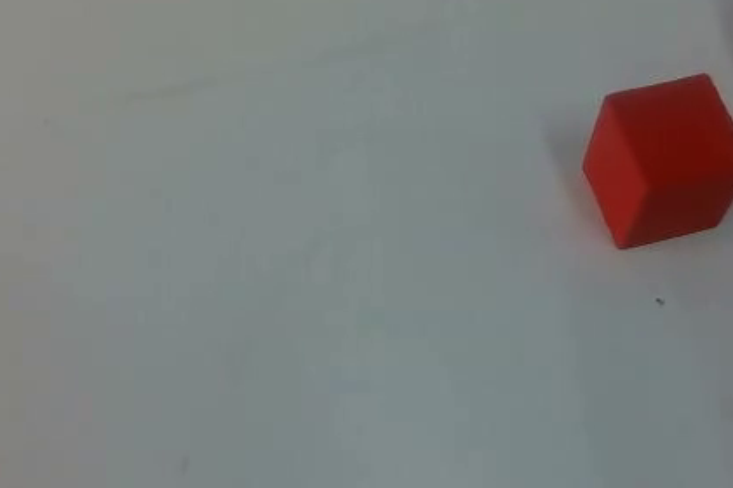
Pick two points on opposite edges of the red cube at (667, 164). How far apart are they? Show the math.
Physical span: about 6.5 cm
Endpoints: (649, 87), (683, 234)
Apparent span = sqrt((683 - 649)^2 + (234 - 87)^2) = 151 px
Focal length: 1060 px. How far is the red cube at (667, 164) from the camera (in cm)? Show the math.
Depth = focal length * physical span / apparent span = 1060 * 6.5 / 151 = 45.6 cm
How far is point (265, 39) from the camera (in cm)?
51.6
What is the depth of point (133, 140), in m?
0.487
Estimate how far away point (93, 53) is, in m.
0.508
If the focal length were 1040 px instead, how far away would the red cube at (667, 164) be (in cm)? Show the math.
Depth = focal length * physical span / apparent span = 1040 * 6.5 / 151 = 44.8 cm
